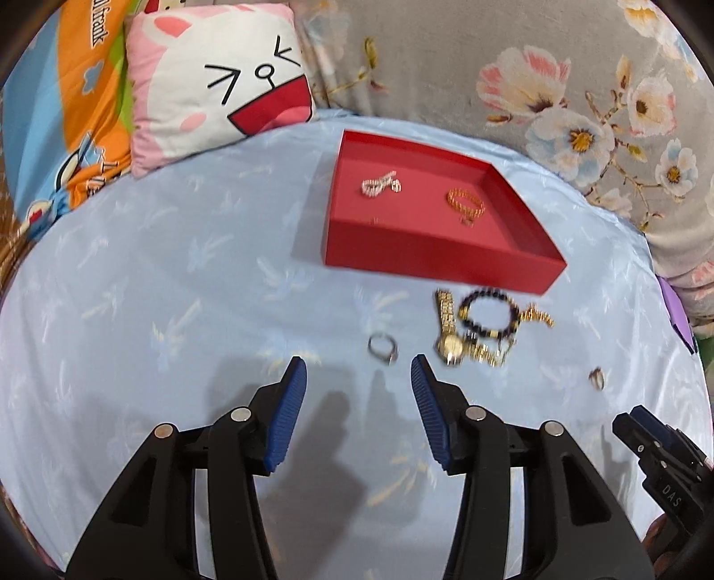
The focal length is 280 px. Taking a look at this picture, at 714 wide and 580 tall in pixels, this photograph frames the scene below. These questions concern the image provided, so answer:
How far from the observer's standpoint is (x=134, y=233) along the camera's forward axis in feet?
0.721

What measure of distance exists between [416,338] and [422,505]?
0.119m

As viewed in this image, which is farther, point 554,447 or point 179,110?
point 179,110

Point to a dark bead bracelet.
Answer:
[489,312]

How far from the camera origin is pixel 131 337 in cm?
15.2

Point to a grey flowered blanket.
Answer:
(558, 89)

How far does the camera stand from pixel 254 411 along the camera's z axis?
0.261ft

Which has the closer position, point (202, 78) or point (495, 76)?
point (202, 78)

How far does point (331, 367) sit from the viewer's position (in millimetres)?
173

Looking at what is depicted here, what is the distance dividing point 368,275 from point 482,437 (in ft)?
0.587

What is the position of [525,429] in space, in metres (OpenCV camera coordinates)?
(0.056, 0.047, 0.070)

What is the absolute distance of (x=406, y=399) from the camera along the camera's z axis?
0.166 meters

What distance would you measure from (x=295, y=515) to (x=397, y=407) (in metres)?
0.093

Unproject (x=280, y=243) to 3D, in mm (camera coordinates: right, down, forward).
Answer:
(-69, -42, 241)

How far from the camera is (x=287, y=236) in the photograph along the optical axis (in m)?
0.248

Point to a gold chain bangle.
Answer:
[465, 202]

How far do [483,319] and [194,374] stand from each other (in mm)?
229

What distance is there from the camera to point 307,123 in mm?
424

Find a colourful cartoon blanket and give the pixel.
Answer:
(76,111)

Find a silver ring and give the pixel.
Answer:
(383,349)

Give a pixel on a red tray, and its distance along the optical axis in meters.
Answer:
(437, 254), 0.216 meters

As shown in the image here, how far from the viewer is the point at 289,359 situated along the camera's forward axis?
0.562 feet
